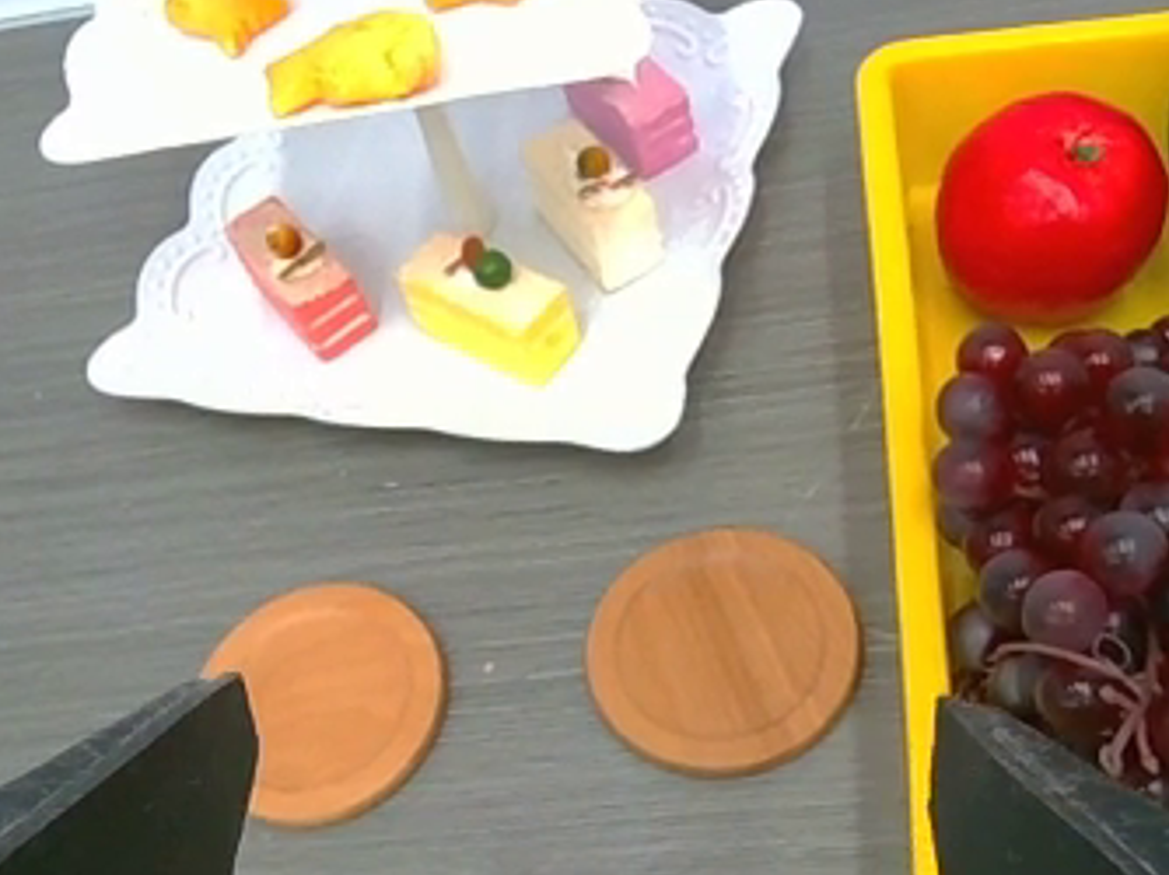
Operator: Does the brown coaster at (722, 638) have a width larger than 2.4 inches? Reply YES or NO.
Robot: YES
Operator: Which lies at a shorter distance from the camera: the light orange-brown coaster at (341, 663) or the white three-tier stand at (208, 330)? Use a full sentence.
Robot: Comparing how far the light orange-brown coaster at (341, 663) and the white three-tier stand at (208, 330) are from the camera, the nearer is the light orange-brown coaster.
